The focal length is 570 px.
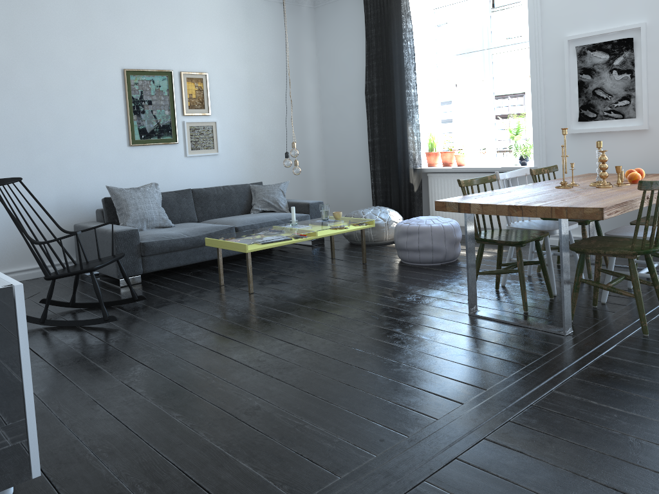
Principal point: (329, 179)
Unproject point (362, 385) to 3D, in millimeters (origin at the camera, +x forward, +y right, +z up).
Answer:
(2580, 151, -939)

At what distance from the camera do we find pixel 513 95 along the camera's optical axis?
6.21 metres

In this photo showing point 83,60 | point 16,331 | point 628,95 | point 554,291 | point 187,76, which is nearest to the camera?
point 16,331

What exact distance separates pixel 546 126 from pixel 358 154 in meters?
2.58

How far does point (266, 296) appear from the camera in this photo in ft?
13.9

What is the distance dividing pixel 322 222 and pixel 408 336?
7.79 metres

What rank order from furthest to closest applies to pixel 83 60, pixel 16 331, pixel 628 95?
pixel 83 60 > pixel 628 95 > pixel 16 331

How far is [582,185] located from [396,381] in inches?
86.2

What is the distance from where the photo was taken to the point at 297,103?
756 cm

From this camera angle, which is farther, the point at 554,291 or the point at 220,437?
the point at 554,291

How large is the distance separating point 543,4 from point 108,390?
4.87 meters

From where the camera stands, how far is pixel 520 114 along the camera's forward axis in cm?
616

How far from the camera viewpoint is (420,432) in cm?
213

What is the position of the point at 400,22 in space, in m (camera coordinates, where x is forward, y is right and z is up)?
(6.49, 0.81, 1.80)

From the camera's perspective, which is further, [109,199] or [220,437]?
[109,199]

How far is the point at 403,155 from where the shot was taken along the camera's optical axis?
261 inches

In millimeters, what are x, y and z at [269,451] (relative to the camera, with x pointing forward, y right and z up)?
(2061, -216, -991)

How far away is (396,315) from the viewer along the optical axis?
3585 mm

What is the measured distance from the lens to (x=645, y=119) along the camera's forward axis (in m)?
4.77

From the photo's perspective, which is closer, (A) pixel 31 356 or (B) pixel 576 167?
(A) pixel 31 356

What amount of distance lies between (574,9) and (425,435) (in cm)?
437

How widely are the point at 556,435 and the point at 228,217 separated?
14.8ft

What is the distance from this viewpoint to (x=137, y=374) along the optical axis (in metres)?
2.86
